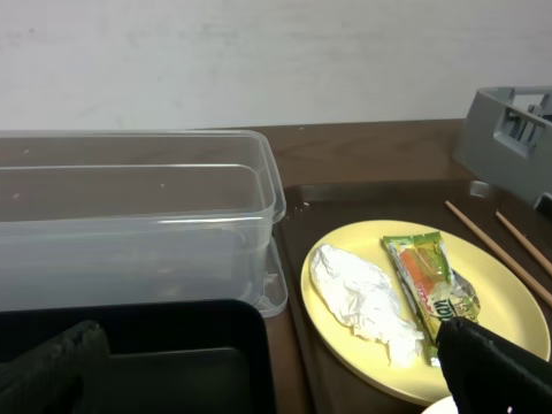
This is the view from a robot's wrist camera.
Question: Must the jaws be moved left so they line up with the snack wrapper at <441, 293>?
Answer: No.

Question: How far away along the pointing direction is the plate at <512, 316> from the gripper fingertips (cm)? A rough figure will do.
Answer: 16 centimeters.

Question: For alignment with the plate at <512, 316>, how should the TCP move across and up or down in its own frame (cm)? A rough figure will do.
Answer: 19 centimeters right, then 13 centimeters down.

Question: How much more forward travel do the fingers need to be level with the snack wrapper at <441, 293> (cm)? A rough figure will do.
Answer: 17 centimeters.

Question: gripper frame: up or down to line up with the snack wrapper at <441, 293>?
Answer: Down.

